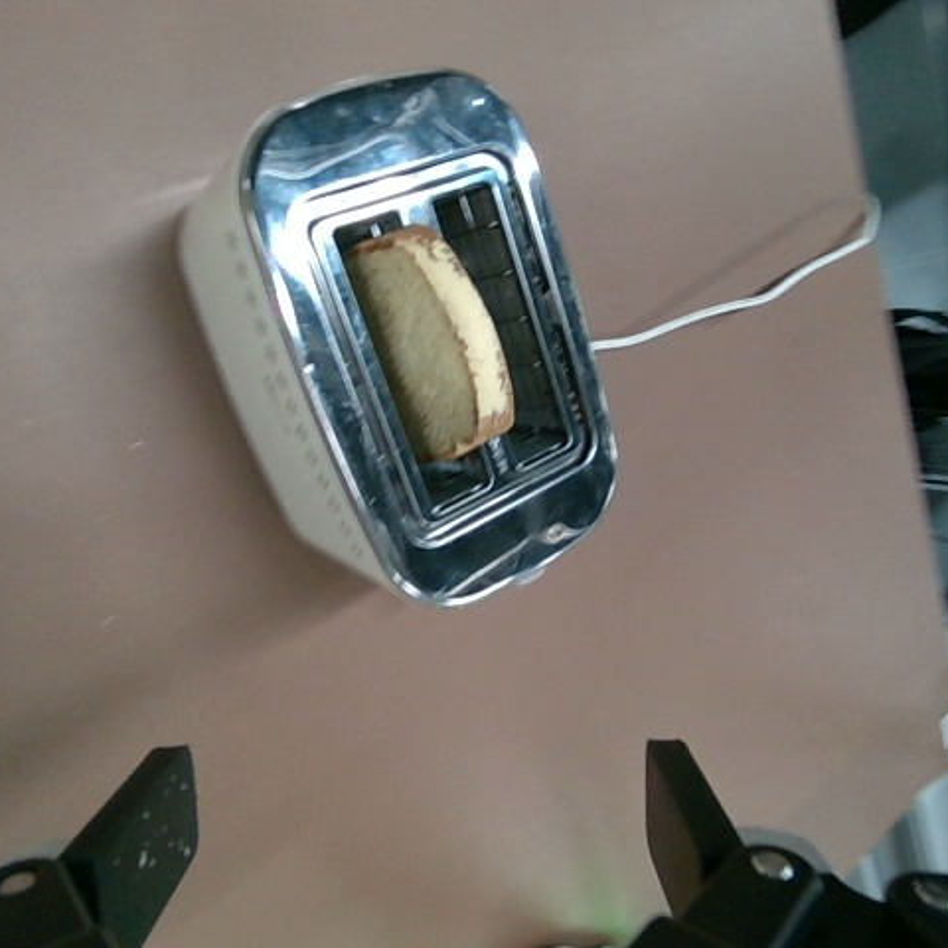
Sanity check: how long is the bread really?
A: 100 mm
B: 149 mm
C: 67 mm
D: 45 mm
A

